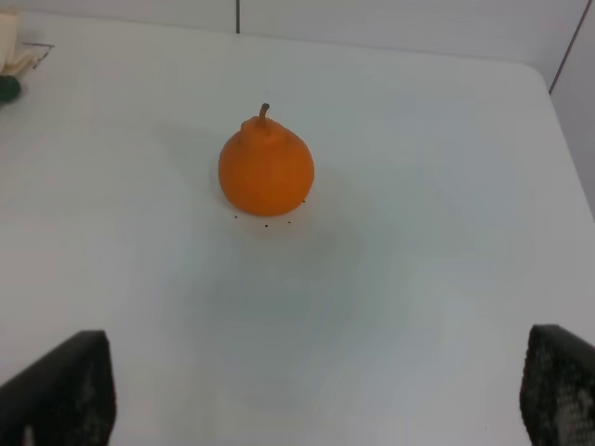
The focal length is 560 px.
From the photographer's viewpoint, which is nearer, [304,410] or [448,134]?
[304,410]

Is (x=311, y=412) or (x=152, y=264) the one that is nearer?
(x=311, y=412)

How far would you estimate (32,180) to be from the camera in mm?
515

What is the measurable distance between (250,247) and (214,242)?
0.031 metres

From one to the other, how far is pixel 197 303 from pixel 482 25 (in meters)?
0.484

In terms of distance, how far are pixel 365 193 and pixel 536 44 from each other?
1.099 feet

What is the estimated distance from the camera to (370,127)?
594 millimetres

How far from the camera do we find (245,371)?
1.317 feet

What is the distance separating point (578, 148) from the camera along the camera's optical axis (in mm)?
750

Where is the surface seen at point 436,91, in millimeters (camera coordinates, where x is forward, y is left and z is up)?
(644, -155, 150)

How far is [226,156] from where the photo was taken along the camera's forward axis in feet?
1.577

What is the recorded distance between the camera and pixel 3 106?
58.3 centimetres

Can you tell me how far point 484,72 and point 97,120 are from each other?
0.441 meters

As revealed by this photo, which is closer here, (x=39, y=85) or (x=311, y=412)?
(x=311, y=412)

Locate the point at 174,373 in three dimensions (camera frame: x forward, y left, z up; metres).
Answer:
(0.397, 0.087, -0.105)

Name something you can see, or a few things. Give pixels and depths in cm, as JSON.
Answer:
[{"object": "orange", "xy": [267, 170], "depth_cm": 46.0}]

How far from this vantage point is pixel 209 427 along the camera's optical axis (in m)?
0.374

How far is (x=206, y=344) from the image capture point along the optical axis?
0.414 meters
